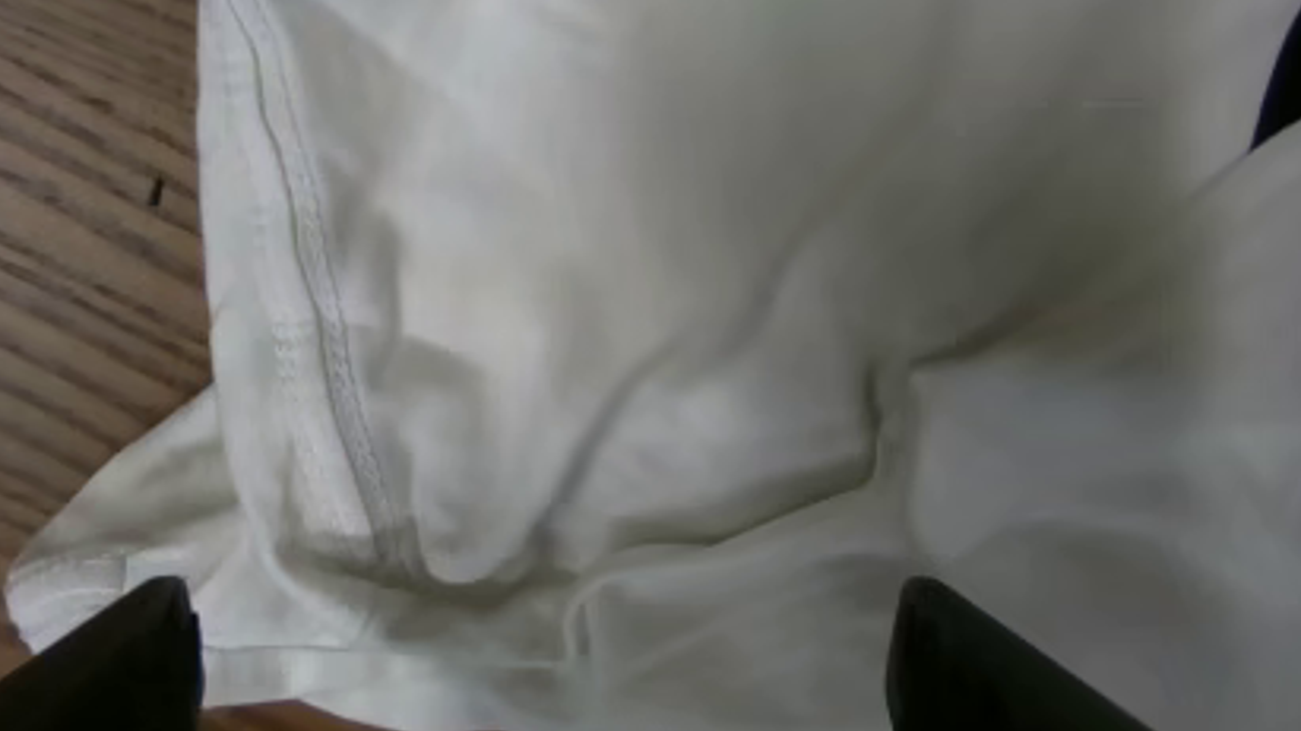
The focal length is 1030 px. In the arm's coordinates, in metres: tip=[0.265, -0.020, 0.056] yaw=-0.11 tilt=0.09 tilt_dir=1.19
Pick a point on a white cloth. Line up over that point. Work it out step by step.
White cloth: pixel (751, 4)
Going straight down, the gripper lands at: (538, 329)
Offset right in the image ≈ 0.030 m
Offset up in the image ≈ 0.048 m
Image right, in the arm's axes = (cos(yaw), sin(yaw)) = (cos(-0.11), sin(-0.11)) = (0.994, -0.110)
Image up, in the arm's axes = (-sin(yaw), cos(yaw)) = (0.110, 0.994)
Move = offset right · image right + offset up · image up = 0.030 · (0.994, -0.110) + 0.048 · (0.110, 0.994) = (0.035, 0.044) m
New position = tip + move = (0.265, -0.020) + (0.035, 0.044) = (0.300, 0.024) m
Distance to move = √(0.035² + 0.044²) = 0.056 m
Lined up before the move (within 0.02 m)? 0.056 ≥ 0.02, so no
